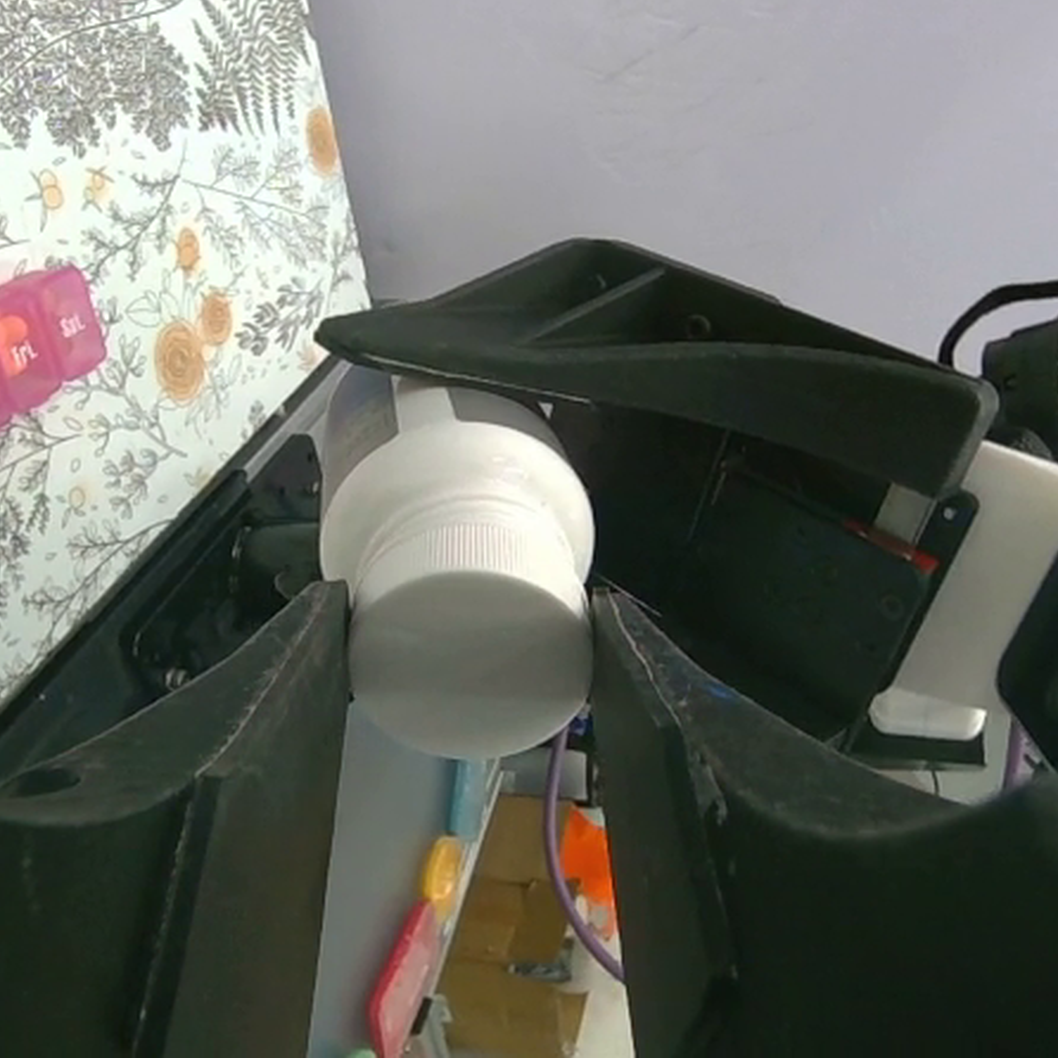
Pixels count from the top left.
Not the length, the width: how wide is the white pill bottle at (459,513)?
Somewhere near 4.9 cm.
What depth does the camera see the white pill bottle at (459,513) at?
That's 14.6 cm.
